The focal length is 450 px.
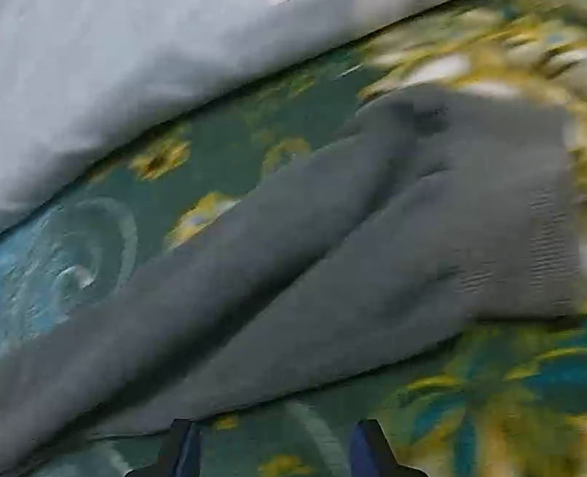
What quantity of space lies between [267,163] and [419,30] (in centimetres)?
12.8

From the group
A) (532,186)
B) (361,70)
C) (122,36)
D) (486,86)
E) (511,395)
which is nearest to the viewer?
(511,395)

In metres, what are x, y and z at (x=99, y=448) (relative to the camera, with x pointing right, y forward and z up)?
(-0.110, 0.214, -0.115)

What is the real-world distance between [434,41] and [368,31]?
0.041 metres

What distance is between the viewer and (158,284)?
215mm

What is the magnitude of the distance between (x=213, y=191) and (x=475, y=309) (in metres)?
0.158

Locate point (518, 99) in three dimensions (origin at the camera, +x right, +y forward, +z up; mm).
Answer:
(117, 206, 77)

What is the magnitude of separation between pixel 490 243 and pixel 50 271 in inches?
11.19

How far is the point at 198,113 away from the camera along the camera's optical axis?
0.953 ft

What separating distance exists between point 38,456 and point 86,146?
21.3cm

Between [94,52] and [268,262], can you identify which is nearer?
[268,262]

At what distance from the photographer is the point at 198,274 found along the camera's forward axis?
0.203 meters

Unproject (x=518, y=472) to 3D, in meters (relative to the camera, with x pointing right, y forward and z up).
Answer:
(0.088, 0.138, -0.085)

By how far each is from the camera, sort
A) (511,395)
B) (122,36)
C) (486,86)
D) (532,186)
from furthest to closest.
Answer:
(122,36), (486,86), (532,186), (511,395)

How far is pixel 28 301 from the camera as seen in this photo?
291mm

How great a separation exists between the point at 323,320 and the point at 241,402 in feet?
0.175

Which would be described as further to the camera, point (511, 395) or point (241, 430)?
point (241, 430)

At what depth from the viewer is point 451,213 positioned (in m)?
0.185

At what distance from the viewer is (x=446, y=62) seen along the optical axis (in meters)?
0.233

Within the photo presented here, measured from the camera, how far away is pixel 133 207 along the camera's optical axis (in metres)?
0.279

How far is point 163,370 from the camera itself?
8.14 inches

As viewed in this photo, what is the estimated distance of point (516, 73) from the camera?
213 mm

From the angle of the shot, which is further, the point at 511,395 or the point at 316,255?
the point at 316,255
